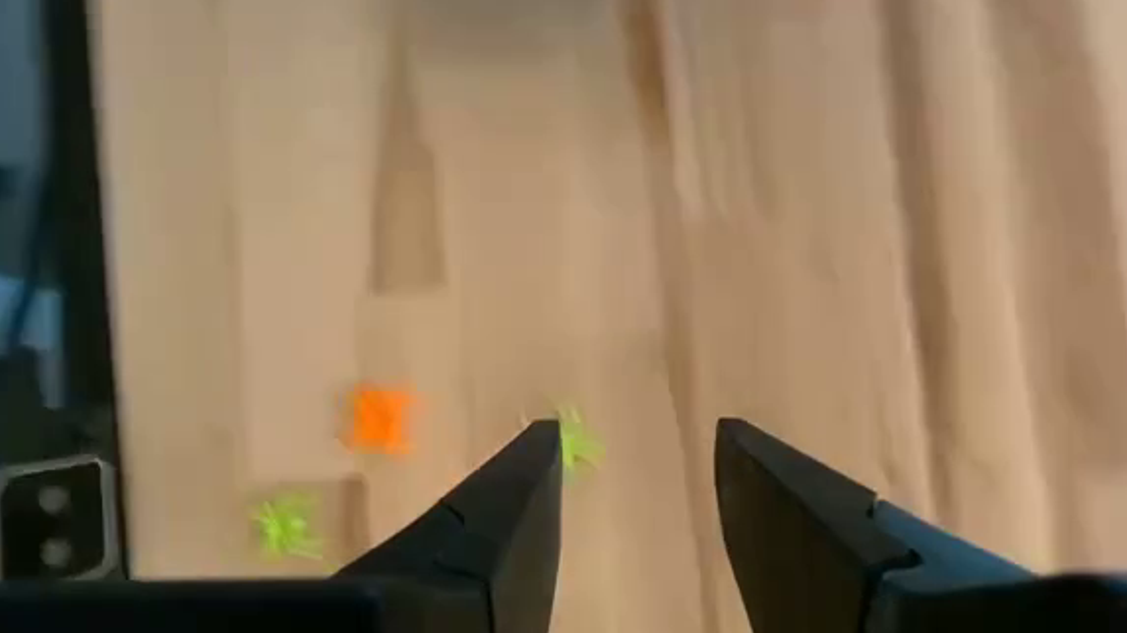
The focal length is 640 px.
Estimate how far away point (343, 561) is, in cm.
24.9
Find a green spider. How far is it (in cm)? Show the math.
Position in the image: (284, 514)
Opposite edges: (280, 496), (290, 555)
Size in the image = √((290 − 280)² + (555 − 496)²) = 60 px
Real size ≈ 2.3 cm
Depth = focal length × real size ÷ size in the image = 640 × 2.3 ÷ 60 = 24.5 cm
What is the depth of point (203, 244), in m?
0.25
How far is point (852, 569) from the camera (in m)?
0.06
